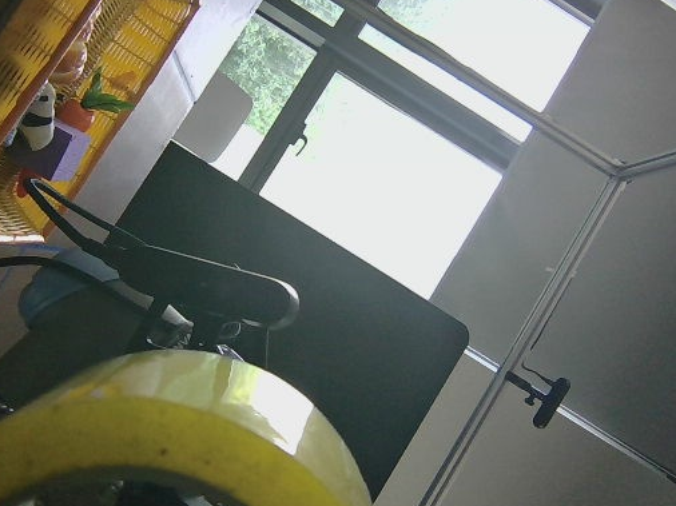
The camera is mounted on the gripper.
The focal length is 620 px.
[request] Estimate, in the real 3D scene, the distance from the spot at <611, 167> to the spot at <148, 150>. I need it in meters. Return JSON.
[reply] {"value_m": 1.03}
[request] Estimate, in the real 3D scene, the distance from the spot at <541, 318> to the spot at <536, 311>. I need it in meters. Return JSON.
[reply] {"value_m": 0.02}
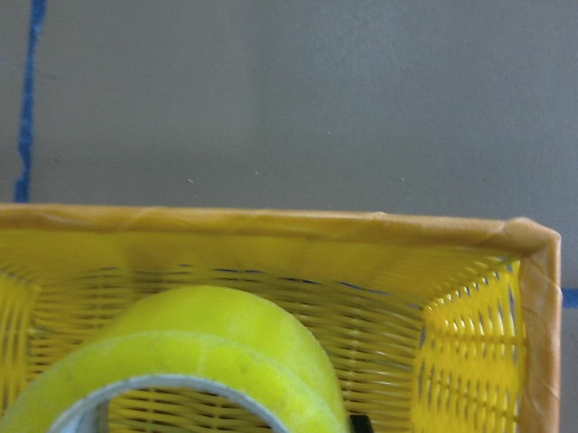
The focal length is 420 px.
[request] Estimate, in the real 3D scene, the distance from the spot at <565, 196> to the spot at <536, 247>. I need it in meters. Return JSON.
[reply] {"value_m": 0.08}
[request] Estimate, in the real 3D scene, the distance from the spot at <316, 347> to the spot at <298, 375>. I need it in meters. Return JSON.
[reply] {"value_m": 0.04}
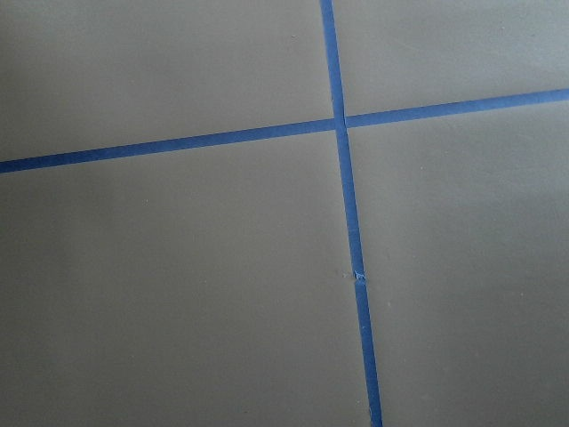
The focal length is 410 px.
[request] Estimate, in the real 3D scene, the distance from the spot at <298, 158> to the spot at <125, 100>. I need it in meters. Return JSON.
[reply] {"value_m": 0.16}
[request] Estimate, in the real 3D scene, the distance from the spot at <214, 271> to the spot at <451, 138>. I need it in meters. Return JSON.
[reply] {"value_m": 0.24}
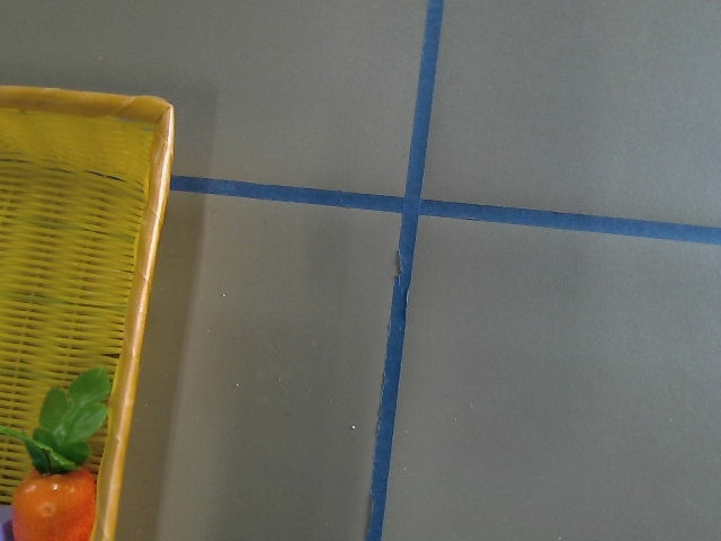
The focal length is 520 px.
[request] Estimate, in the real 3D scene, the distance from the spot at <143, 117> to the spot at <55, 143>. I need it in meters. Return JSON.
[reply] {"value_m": 0.08}
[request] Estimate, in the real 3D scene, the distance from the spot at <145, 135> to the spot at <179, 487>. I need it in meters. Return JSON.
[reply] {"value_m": 0.22}
